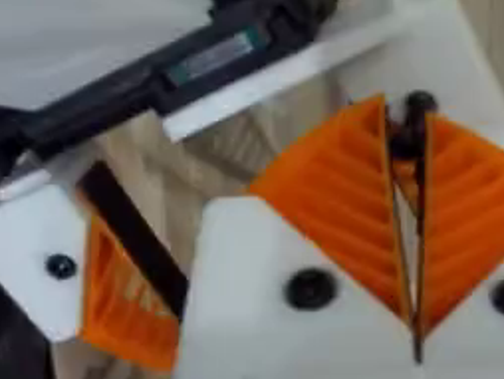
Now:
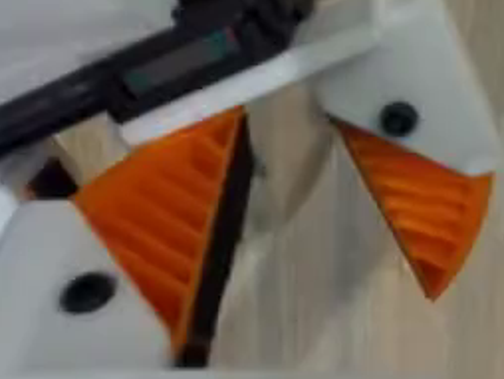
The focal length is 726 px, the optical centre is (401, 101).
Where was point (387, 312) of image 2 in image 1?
hidden
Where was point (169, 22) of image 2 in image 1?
[206, 21]
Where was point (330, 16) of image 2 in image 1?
[352, 13]
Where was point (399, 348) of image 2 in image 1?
hidden
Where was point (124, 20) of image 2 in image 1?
[168, 19]
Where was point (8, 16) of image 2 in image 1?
[69, 12]
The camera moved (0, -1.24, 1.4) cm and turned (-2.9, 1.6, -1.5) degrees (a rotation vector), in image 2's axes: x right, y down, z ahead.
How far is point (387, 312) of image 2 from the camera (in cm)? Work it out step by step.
Match in image 1: hidden, so can't triangulate
Depth by eye: about 44.8 cm
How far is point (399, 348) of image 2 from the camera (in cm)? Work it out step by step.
Match in image 1: hidden, so can't triangulate
Depth by eye: about 45.9 cm
